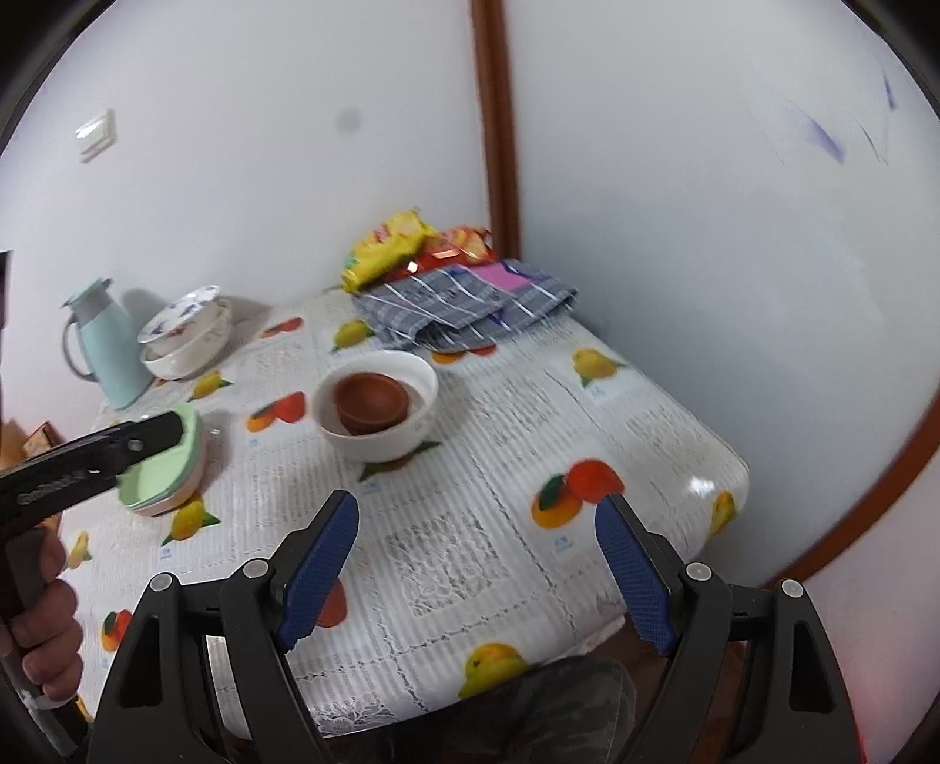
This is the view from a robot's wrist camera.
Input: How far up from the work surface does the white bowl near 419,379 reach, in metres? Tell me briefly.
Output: Its top is 0.055 m up.
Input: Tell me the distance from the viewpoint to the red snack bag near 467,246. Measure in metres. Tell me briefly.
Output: I'd estimate 0.572 m.
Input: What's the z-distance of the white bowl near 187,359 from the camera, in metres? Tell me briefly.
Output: About 0.431 m.
